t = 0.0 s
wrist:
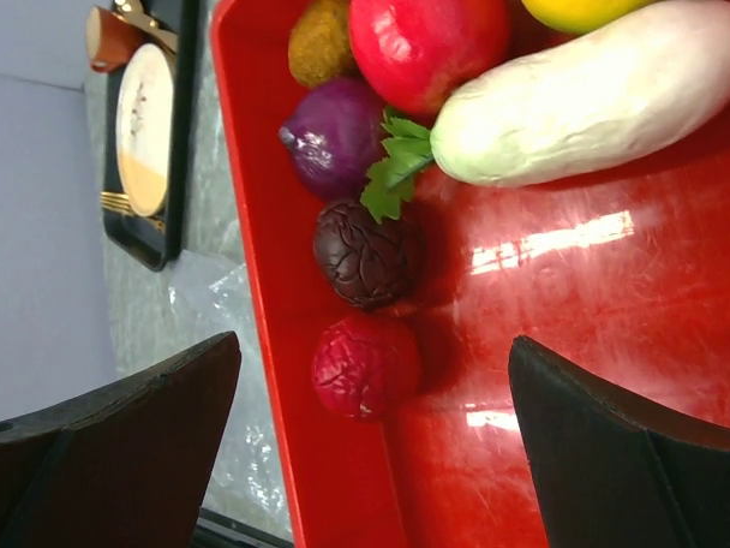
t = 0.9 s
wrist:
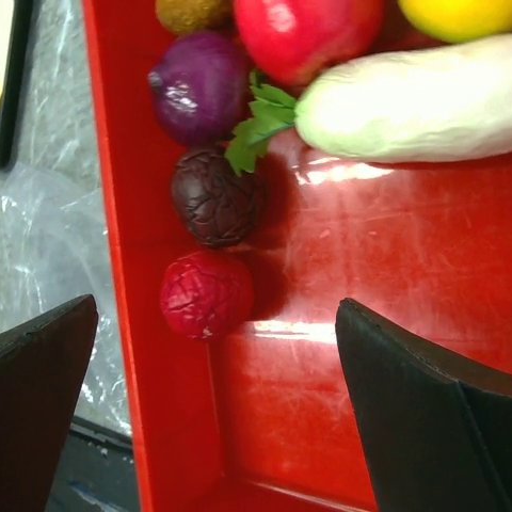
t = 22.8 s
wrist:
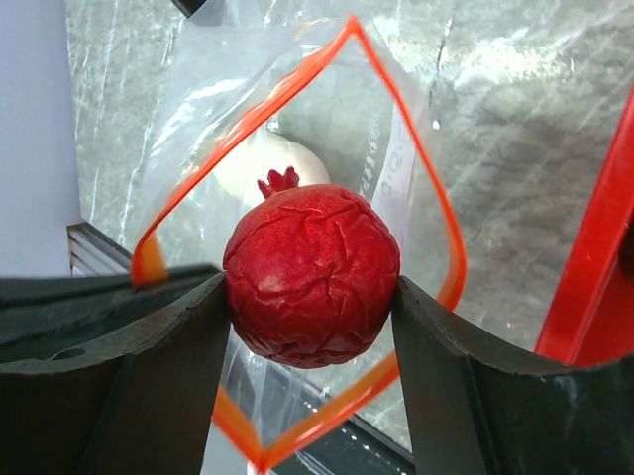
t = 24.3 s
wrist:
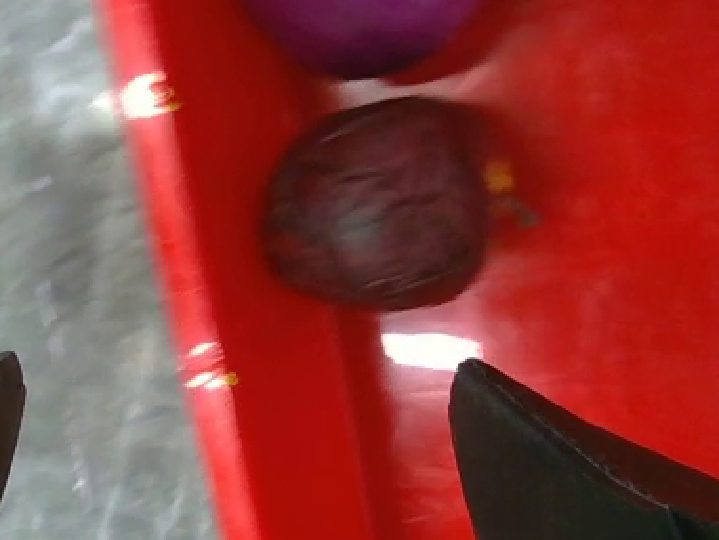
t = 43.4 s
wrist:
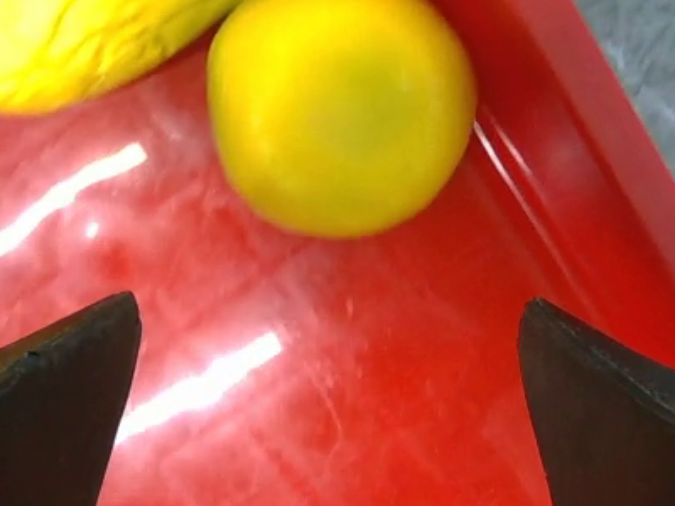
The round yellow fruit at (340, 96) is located 5 centimetres from the end effector's fingertips.
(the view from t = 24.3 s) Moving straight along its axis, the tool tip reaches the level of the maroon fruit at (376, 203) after 6 centimetres.
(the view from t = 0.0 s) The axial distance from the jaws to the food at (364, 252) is 10 centimetres.
